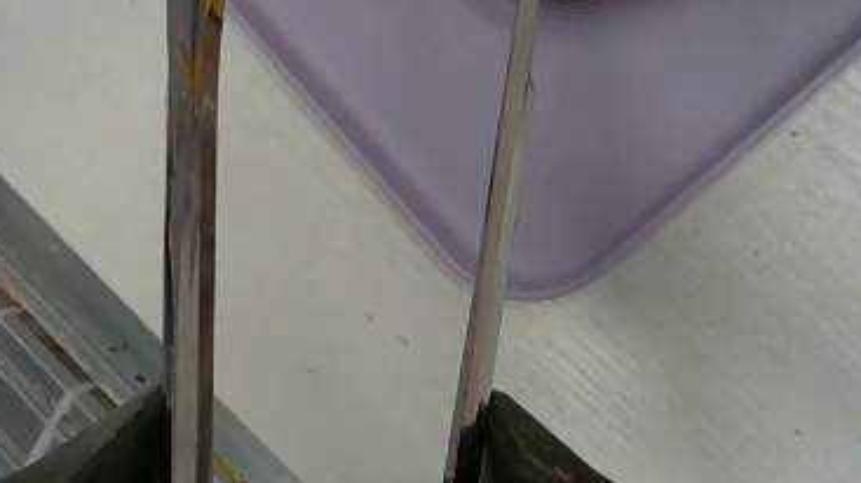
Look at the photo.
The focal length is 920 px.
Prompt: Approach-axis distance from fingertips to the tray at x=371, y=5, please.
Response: About 7.4 in

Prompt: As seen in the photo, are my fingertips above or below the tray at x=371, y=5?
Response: Below

